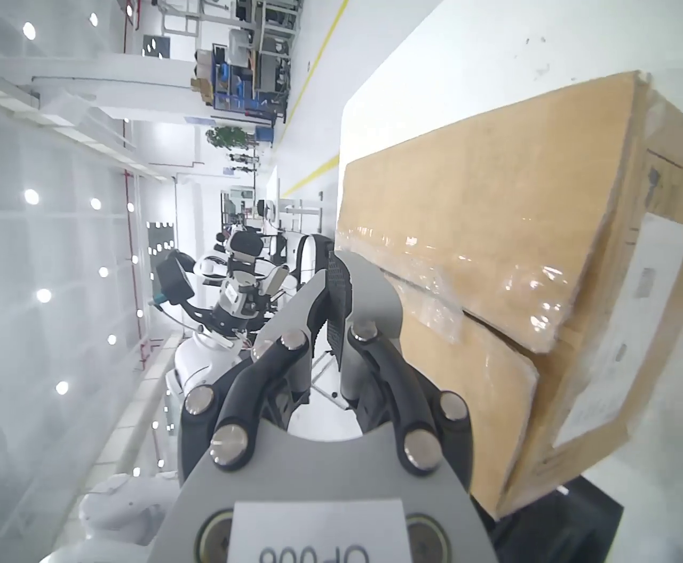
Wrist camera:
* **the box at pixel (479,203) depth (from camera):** 0.143 metres
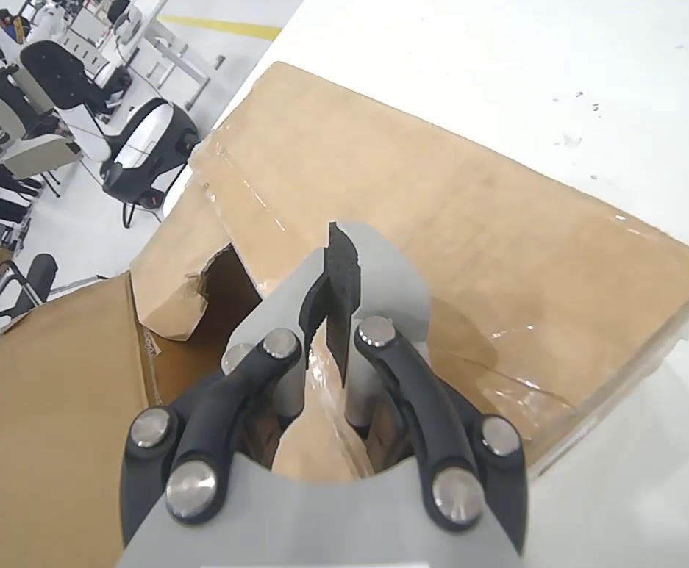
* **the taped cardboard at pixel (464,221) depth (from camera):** 0.129 metres
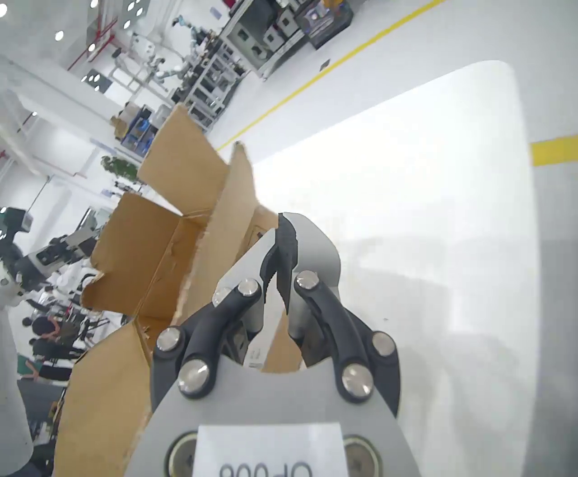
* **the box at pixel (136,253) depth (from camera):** 0.426 metres
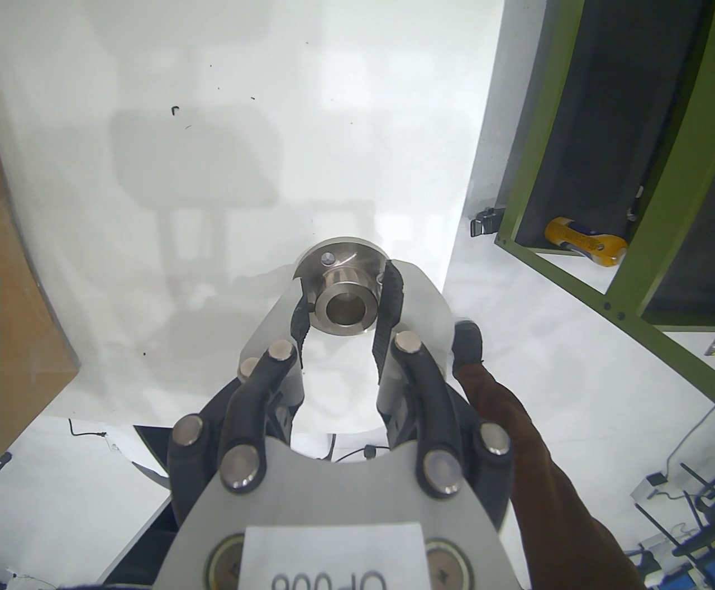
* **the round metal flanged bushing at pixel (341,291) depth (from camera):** 0.120 metres
